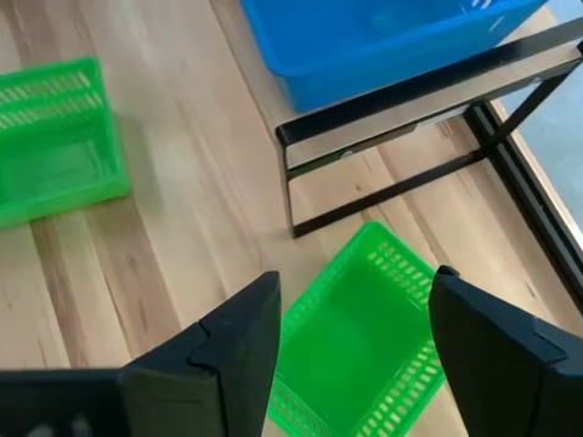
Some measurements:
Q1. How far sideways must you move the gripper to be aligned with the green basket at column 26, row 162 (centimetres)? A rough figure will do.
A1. Looks like 28 centimetres left.

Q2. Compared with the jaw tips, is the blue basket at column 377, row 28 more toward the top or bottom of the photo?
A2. The blue basket at column 377, row 28 is closer to the top edge than the jaw tips.

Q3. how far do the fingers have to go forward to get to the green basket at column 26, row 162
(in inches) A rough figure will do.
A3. 10 inches.

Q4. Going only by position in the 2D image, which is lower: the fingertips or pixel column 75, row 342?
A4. Pixel column 75, row 342 is lower in the 2D image.

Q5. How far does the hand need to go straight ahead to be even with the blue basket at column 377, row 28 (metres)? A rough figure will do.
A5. Around 0.18 metres to go.

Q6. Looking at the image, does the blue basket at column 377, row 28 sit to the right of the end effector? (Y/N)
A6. Y

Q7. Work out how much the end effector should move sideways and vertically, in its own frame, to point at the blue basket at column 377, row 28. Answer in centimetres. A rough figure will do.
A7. Move the gripper 2 centimetres right and 8 centimetres up.

